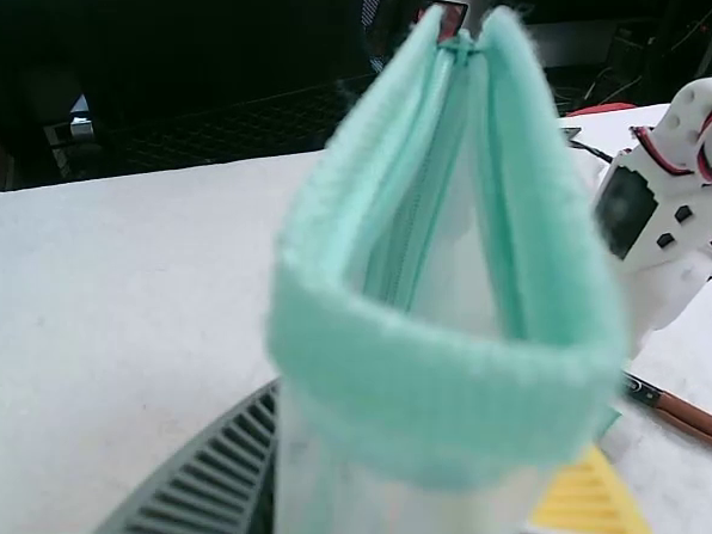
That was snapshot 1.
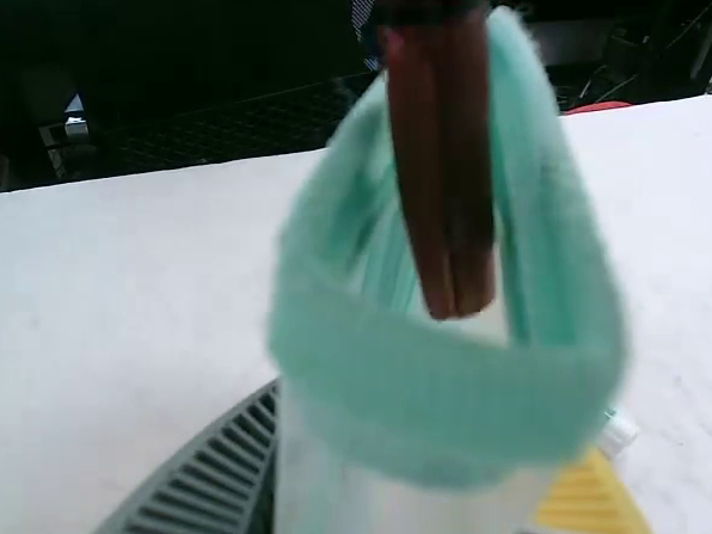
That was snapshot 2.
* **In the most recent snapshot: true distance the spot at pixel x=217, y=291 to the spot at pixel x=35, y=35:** 1.08 m
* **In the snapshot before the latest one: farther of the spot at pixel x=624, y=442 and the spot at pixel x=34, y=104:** the spot at pixel x=34, y=104
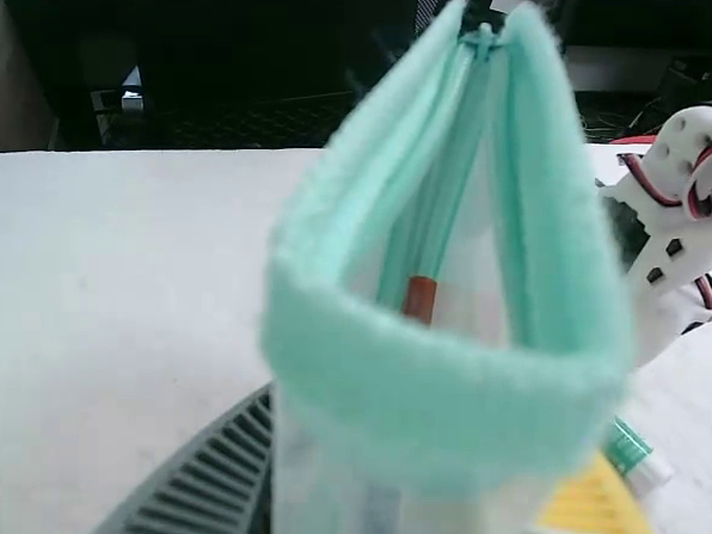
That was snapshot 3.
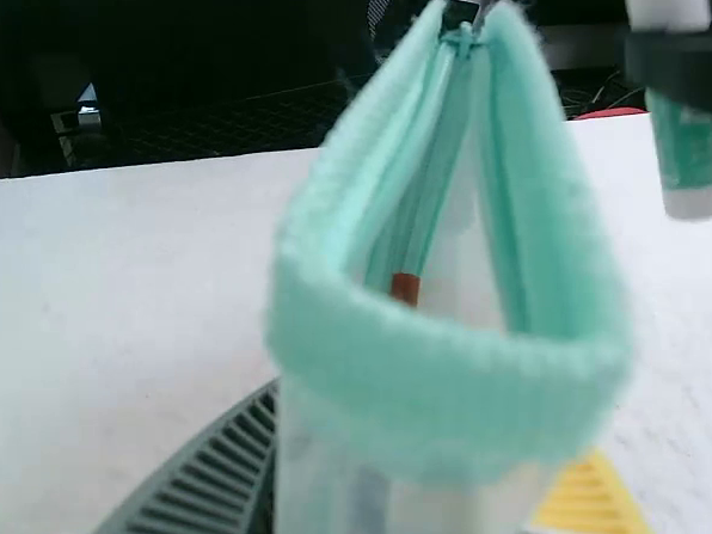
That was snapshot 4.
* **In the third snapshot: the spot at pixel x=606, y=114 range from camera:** 1.87 m
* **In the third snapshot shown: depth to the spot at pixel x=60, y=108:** 1.20 m
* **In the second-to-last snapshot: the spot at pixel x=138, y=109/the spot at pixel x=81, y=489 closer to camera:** the spot at pixel x=81, y=489
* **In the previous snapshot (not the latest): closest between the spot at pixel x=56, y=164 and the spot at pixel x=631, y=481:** the spot at pixel x=631, y=481
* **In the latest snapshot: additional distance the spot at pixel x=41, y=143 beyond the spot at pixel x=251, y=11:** 0.64 m
